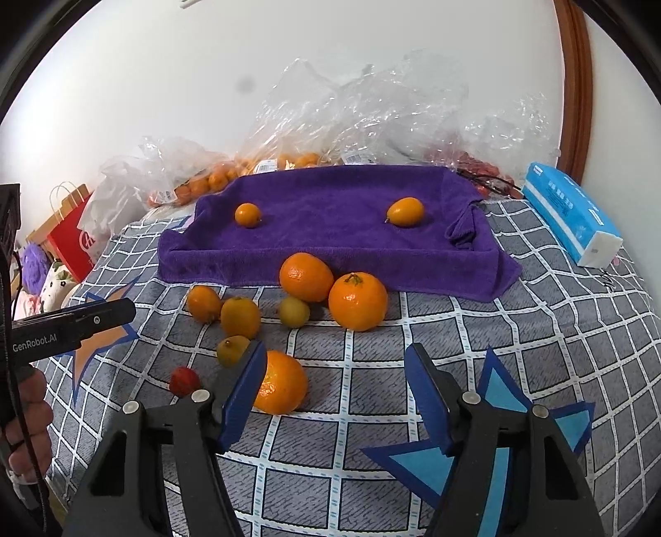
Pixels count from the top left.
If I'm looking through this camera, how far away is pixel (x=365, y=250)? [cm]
19.7 centimetres.
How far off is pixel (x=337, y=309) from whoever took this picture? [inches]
7.0 inches.
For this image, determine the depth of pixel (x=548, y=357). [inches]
5.3 inches.
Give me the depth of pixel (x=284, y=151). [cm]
41.1 centimetres.
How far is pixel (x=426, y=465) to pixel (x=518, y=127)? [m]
0.502 metres.
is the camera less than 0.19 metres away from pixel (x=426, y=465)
Yes.
